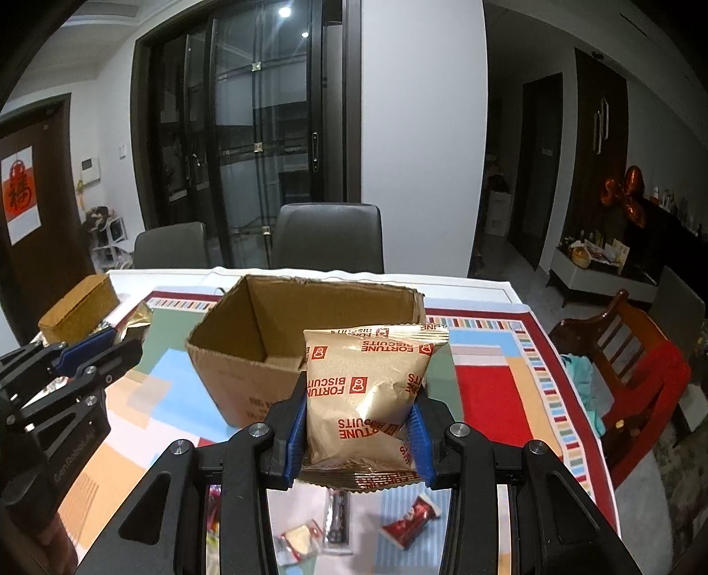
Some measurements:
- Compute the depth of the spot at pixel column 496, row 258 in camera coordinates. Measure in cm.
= 259.1
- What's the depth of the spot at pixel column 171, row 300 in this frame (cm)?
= 58.7
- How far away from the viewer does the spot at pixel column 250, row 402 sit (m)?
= 0.258
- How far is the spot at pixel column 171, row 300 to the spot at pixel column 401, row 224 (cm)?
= 109.6
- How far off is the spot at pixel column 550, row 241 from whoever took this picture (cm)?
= 209.4
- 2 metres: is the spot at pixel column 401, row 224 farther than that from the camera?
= no
